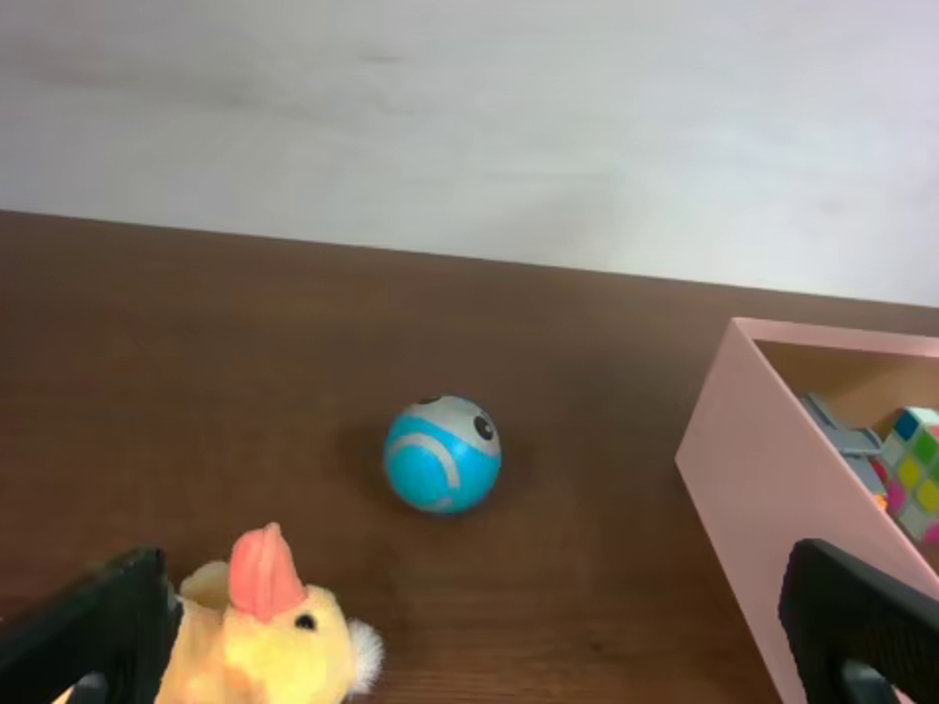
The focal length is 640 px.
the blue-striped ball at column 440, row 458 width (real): 5 cm.
